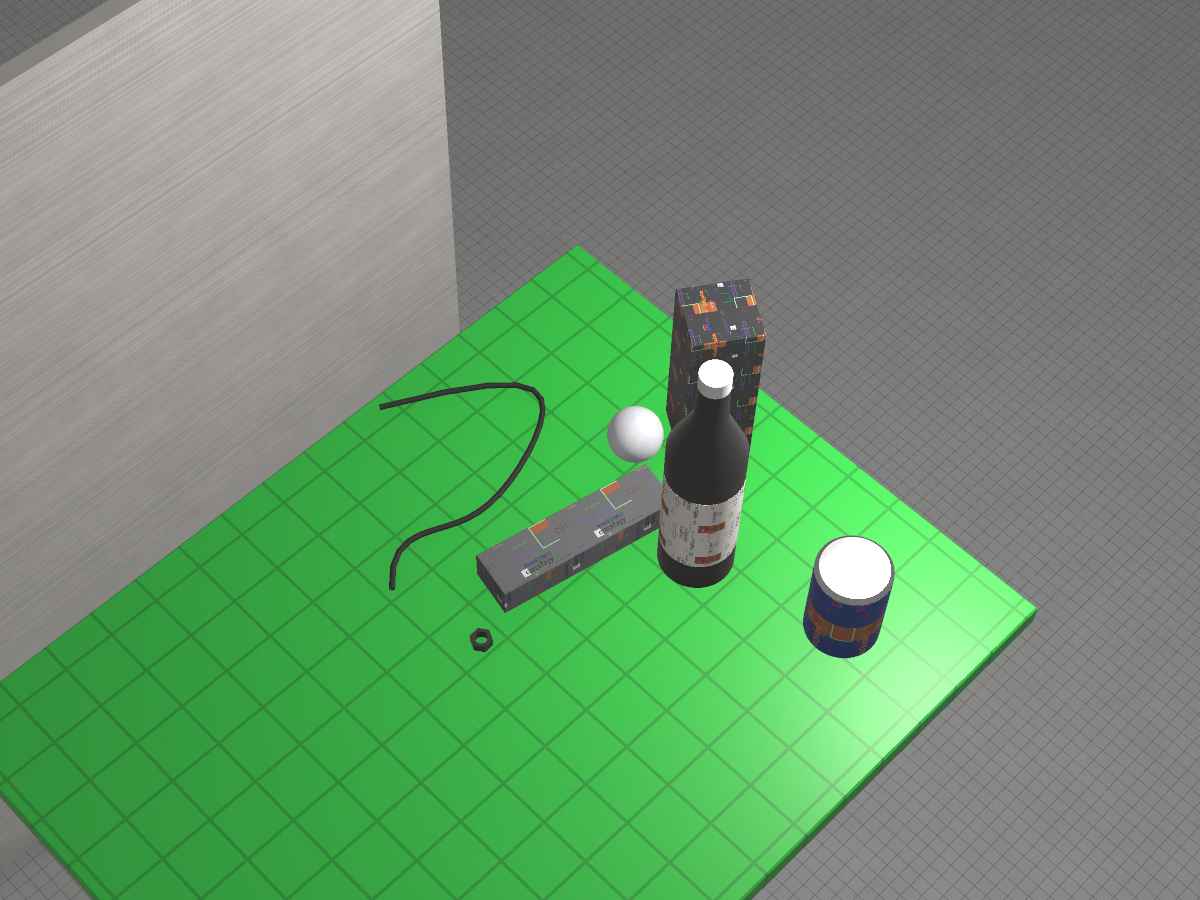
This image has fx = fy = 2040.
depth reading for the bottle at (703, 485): 6.0 ft
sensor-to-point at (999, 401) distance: 10.0 ft
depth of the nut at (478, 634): 6.4 ft
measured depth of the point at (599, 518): 6.5 ft
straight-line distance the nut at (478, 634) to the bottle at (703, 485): 0.9 ft
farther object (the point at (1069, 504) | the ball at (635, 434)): The point at (1069, 504)
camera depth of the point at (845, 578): 6.1 ft
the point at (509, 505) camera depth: 6.7 ft
